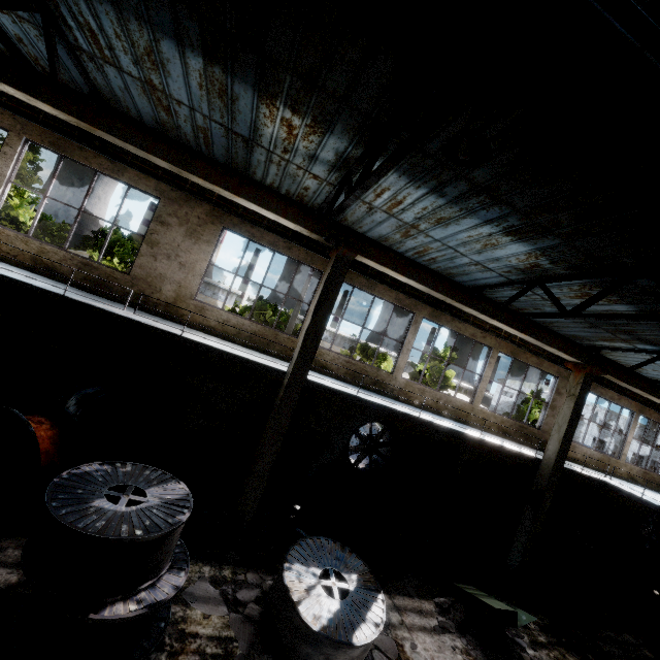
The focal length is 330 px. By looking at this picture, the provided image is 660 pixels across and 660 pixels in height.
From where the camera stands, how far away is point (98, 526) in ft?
14.7

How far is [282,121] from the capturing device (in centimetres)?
757

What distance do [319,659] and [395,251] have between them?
11495 millimetres

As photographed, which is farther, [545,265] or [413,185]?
[545,265]

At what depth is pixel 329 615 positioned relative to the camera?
5570 millimetres

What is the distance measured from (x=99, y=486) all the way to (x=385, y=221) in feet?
31.8

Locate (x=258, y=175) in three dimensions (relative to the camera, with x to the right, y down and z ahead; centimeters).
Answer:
(-234, -503, 1077)

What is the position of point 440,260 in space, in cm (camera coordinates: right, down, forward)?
(405, -254, 1206)

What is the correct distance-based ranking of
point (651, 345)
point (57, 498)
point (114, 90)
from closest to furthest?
point (57, 498) → point (114, 90) → point (651, 345)

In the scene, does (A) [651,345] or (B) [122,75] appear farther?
(A) [651,345]

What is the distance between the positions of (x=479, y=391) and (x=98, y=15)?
16070mm

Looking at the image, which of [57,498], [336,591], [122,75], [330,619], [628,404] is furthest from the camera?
[628,404]

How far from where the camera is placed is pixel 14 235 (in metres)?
9.43

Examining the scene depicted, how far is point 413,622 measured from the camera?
7.48 metres

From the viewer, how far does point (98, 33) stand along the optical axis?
6.95 meters

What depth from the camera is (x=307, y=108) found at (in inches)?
270

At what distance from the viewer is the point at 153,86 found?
8.06 meters

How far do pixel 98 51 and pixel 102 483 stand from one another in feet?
30.3

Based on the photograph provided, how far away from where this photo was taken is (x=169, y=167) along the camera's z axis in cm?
793

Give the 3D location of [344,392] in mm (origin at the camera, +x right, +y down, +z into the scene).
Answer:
(446, 1863, 9852)

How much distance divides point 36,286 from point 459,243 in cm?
1123

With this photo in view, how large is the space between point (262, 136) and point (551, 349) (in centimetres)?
1136

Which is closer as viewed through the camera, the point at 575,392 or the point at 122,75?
the point at 122,75
